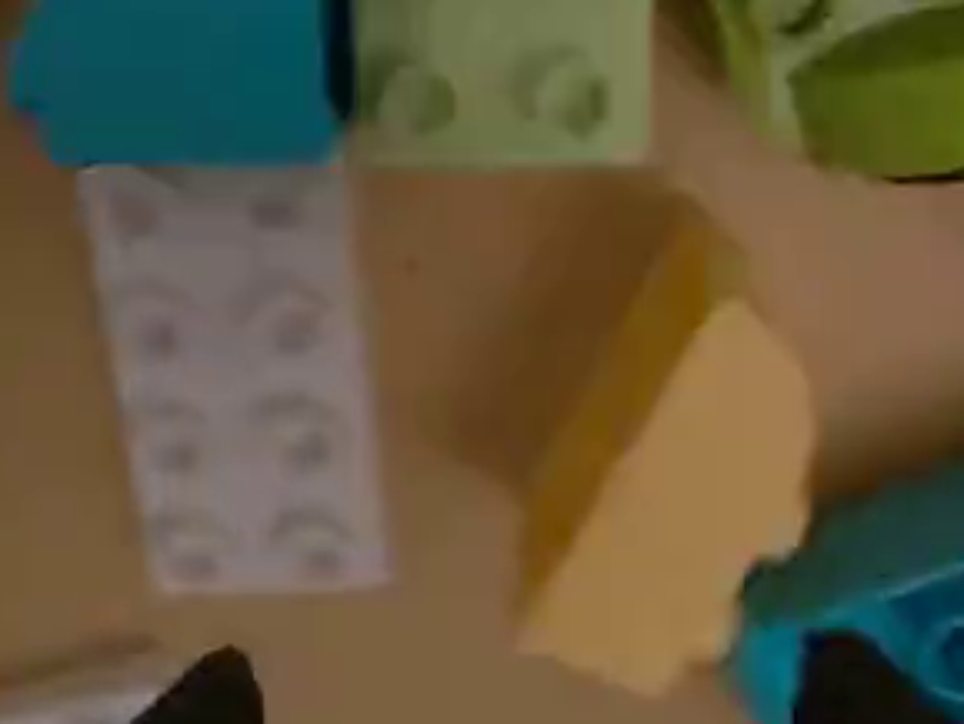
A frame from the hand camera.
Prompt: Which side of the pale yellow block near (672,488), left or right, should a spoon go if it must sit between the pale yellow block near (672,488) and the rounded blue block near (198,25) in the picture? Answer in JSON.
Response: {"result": "left"}

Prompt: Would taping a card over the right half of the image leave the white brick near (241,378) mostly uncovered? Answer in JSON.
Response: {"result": "yes"}

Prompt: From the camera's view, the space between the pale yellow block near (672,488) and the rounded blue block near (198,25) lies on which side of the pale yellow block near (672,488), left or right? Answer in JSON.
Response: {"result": "left"}

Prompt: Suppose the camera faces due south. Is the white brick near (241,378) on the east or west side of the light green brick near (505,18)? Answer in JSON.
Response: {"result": "east"}

